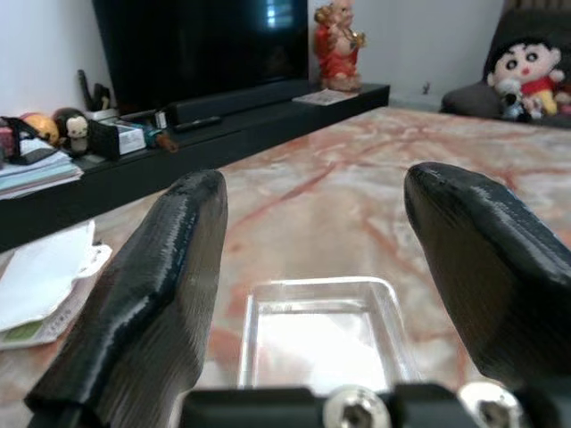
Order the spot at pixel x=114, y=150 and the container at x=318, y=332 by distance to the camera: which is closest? the container at x=318, y=332
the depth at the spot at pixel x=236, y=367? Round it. 22 cm
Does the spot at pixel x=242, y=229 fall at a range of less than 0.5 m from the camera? yes
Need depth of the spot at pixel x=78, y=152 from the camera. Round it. 106 cm
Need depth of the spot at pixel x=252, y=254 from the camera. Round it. 32 cm
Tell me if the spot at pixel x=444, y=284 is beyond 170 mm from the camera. no
